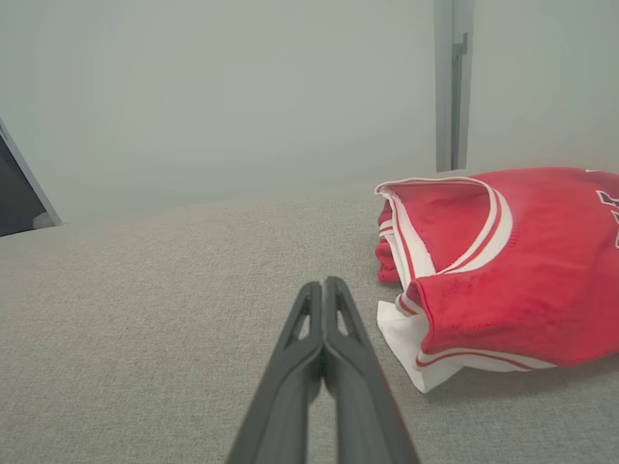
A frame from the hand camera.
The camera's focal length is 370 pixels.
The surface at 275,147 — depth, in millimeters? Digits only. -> 825
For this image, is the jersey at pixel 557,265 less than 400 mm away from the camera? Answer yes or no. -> yes
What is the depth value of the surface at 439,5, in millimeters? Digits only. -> 656
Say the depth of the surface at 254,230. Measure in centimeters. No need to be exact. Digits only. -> 43
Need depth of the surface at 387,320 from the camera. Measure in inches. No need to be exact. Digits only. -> 10
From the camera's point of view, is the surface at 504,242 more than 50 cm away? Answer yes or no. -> no
